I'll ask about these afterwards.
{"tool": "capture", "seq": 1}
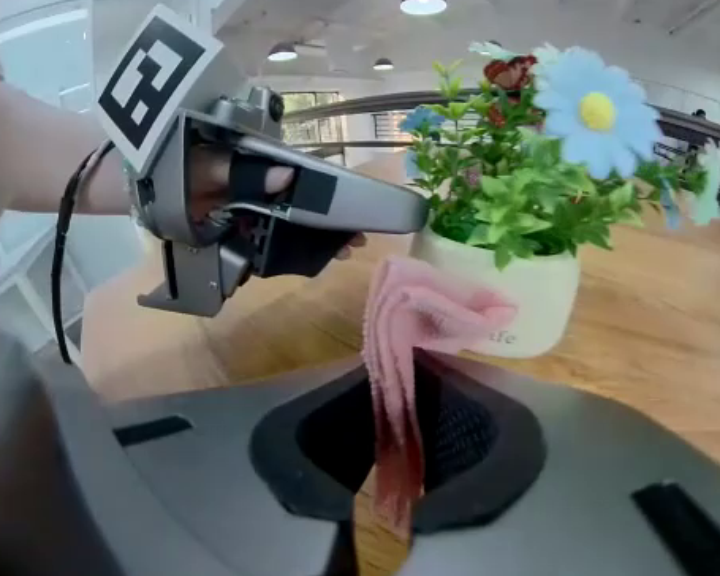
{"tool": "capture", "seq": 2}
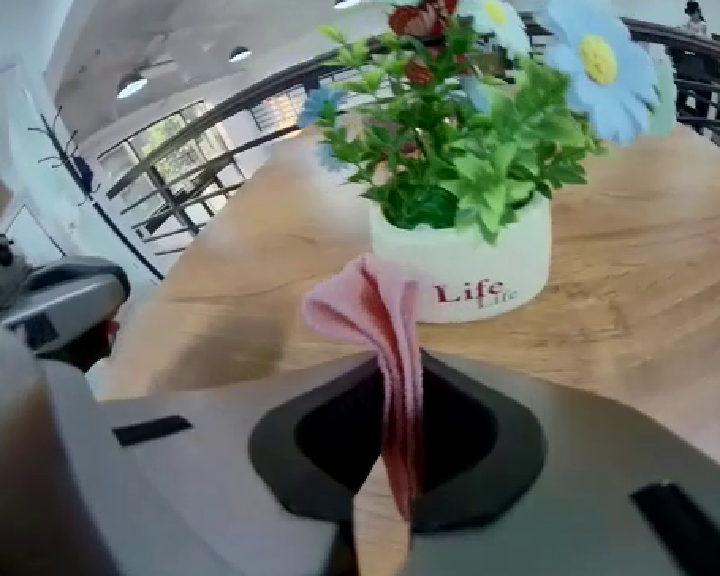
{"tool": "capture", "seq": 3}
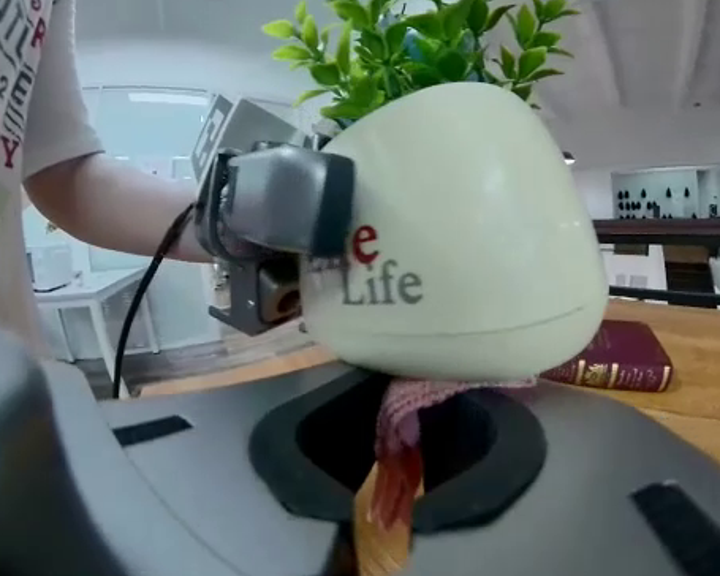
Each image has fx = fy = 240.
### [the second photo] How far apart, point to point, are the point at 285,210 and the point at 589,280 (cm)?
36.7

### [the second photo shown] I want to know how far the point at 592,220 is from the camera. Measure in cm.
14.7

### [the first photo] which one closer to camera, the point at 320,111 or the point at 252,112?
point at 252,112

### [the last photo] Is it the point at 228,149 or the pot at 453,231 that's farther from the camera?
point at 228,149

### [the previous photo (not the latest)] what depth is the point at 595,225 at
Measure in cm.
14.3

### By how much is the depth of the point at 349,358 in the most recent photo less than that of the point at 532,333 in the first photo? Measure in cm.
3.3

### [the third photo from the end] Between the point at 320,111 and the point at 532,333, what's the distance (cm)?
143.9

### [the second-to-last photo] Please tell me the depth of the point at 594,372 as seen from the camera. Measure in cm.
10.0

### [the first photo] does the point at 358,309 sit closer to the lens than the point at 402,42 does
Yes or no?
yes

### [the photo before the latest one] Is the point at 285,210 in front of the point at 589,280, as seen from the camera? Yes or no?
no

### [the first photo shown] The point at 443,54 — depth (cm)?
344.1

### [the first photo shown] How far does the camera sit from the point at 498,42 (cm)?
266.0

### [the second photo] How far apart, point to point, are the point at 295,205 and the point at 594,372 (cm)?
37.6

